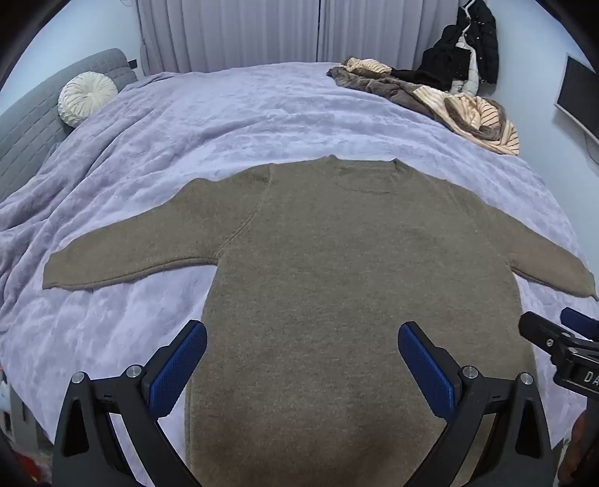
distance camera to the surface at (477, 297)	22.1 centimetres
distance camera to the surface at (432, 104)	50.1 centimetres
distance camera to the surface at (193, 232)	28.8 centimetres
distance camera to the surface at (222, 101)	63.9 centimetres
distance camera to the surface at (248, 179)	35.0 centimetres
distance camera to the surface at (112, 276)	24.8 centimetres
